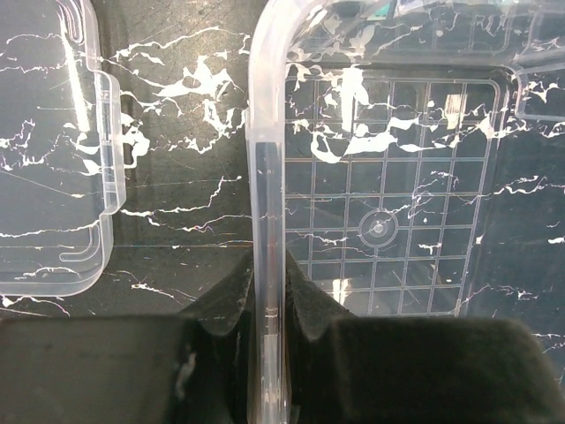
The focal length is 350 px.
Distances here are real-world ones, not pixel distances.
The spot at pixel (x=381, y=218) lies at a distance from the spot at pixel (x=317, y=239) of about 4.3 cm.
The image puts the spot at pixel (x=547, y=316) at a depth of 25.6 cm.
Looking through the camera, the spot at pixel (x=103, y=23) is about 17.5 cm away.
The spot at pixel (x=103, y=74) has a depth from the camera of 18.2 cm.
The spot at pixel (x=339, y=94) lies at roughly 19.5 cm from the camera.
The spot at pixel (x=389, y=181) lies at roughly 21.4 cm from the camera.
